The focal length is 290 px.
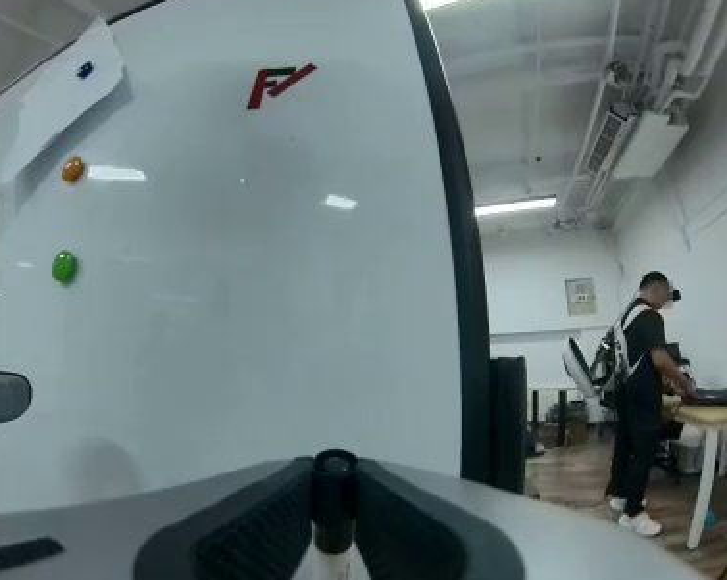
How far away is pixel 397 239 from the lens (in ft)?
0.654

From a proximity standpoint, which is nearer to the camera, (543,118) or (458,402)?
(458,402)

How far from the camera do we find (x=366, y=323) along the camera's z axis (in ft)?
0.606

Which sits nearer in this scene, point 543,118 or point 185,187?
point 185,187

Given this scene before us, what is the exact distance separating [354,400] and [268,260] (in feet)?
0.364

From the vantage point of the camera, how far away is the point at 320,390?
0.174 metres

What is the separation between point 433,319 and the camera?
18.6cm

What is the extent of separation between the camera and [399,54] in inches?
9.84

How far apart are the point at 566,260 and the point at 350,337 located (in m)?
5.234

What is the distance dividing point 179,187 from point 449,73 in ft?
9.693

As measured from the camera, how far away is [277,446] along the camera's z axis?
6.46 inches

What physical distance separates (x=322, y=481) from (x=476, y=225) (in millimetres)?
185

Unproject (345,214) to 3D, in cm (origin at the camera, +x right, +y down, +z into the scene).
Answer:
(-1.2, -5.4, 20.3)

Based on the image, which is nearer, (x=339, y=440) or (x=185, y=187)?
(x=339, y=440)

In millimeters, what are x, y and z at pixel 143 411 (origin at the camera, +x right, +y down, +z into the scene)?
(-160, 87, 166)

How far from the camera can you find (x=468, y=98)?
8.395ft

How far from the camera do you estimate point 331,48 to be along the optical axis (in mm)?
252

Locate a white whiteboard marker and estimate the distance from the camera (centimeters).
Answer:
[329,575], 9.4 centimeters
